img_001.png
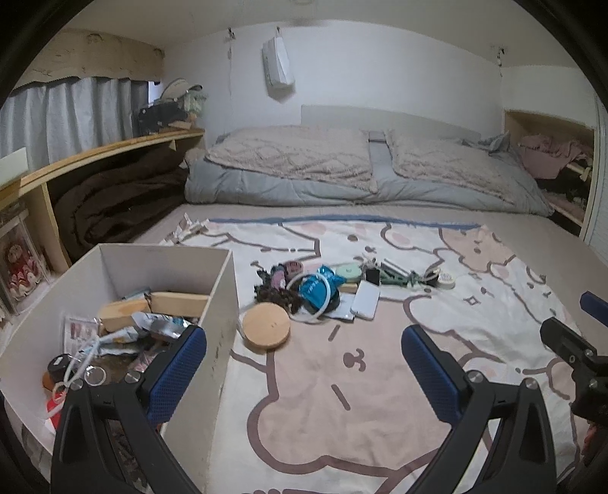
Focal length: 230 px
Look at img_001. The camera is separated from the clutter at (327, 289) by 13.6 inches.
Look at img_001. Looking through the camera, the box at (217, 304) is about 8.9 inches away.
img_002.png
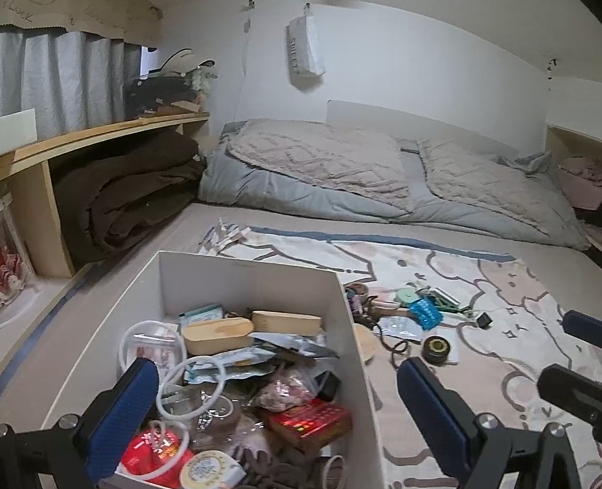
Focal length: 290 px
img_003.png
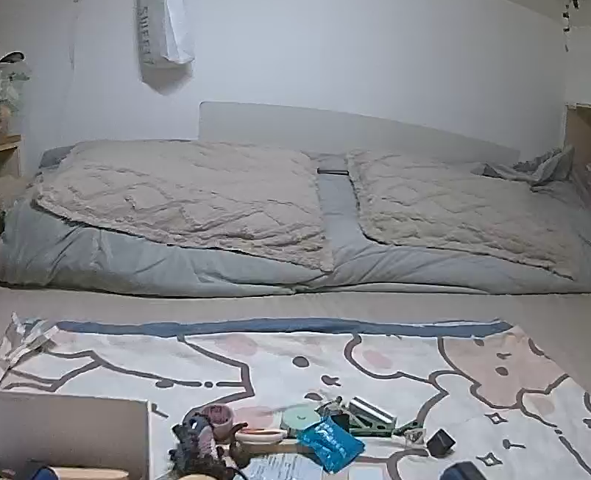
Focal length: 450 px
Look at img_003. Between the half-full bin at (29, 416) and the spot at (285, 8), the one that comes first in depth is the half-full bin at (29, 416).
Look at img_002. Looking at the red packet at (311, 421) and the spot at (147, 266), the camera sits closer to the red packet at (311, 421).
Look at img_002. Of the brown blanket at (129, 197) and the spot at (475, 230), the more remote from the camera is the spot at (475, 230).
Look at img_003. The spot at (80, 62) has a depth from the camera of 46.7 inches.
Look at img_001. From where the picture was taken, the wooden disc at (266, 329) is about 11.9 inches away.
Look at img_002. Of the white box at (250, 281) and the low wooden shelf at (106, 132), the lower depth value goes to the white box.
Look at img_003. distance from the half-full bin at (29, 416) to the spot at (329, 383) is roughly 16.3 inches
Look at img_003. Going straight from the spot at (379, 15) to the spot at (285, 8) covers 11.9 inches.
